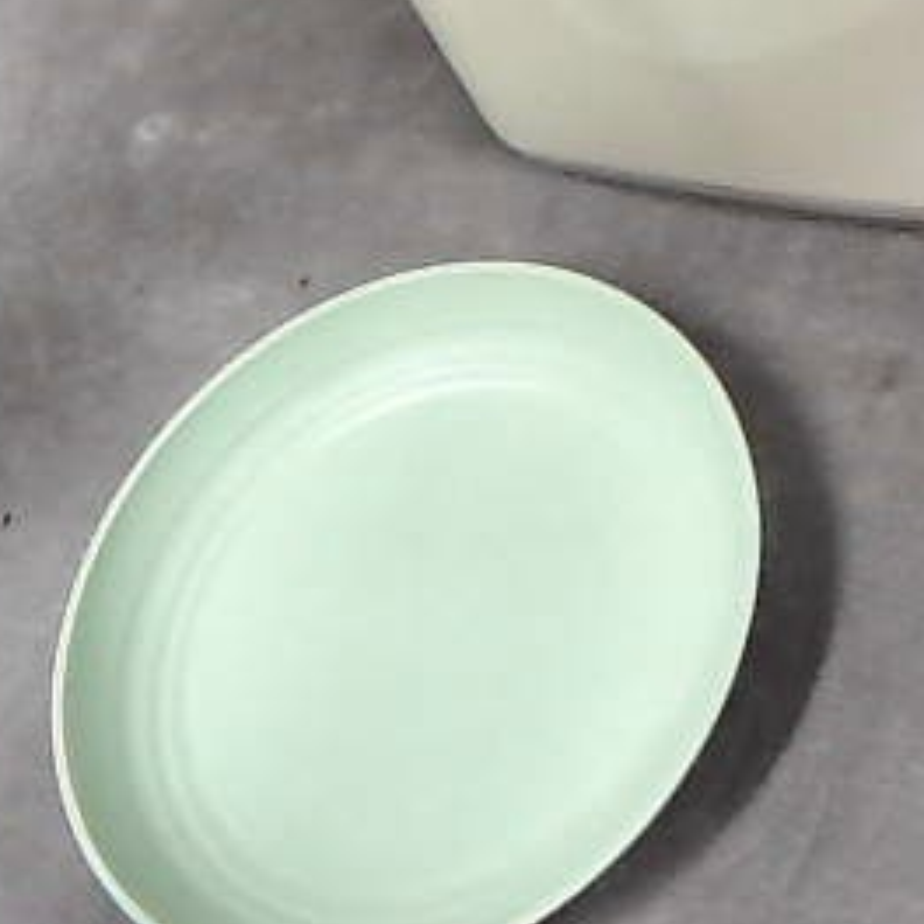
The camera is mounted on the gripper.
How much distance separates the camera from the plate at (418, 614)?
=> 41.0cm
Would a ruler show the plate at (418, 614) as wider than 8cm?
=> Yes
